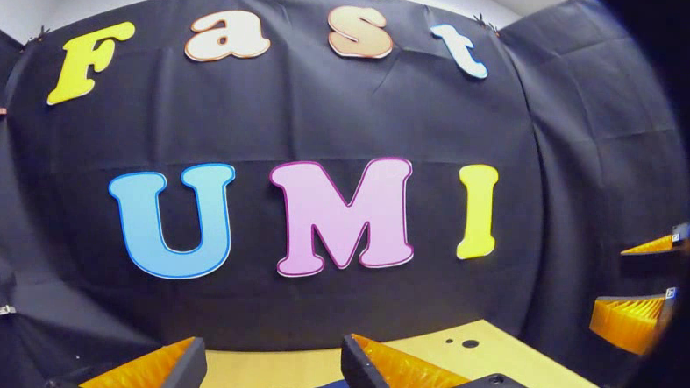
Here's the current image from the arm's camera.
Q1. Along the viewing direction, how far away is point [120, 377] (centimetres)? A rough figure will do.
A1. around 5 cm

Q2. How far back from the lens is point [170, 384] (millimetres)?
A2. around 59 mm

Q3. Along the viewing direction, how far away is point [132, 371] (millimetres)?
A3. around 58 mm

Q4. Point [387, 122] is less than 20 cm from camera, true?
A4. no

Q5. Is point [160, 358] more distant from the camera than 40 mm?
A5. yes

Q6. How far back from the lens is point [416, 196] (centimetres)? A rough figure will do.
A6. around 51 cm

